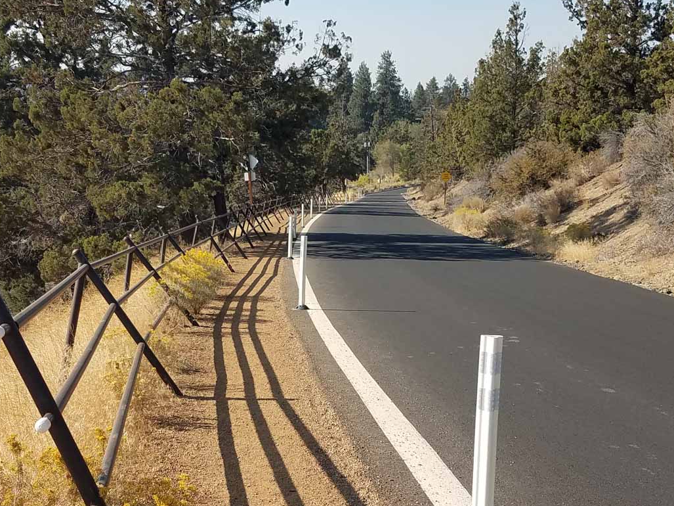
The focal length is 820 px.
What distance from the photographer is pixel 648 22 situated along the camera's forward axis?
113 ft

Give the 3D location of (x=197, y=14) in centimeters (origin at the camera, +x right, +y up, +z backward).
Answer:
(-448, 759, -2649)

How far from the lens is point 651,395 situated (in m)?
7.40

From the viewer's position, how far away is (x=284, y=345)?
9816 millimetres

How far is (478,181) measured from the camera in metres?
48.4

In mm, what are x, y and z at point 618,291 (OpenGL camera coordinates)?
(5033, -699, -14978)

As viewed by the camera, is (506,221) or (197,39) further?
(506,221)

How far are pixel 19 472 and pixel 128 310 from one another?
23.4ft

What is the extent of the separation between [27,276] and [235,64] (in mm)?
11751

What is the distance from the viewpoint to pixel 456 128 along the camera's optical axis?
65.4 meters

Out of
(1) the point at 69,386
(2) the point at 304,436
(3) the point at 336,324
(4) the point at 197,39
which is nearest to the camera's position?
(1) the point at 69,386

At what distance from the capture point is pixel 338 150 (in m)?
68.0

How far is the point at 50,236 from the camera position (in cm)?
2932

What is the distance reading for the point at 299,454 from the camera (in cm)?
573

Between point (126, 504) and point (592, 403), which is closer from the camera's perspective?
point (126, 504)

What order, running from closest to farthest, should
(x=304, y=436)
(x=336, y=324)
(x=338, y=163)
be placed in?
1. (x=304, y=436)
2. (x=336, y=324)
3. (x=338, y=163)

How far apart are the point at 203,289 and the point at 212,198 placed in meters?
16.8

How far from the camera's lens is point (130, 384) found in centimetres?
552

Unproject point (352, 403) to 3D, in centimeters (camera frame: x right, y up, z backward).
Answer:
(13, -132, -714)

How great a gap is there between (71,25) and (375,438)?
23093mm

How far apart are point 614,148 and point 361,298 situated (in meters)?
22.3

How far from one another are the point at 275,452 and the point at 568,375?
3.66 meters

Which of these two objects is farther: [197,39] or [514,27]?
[514,27]
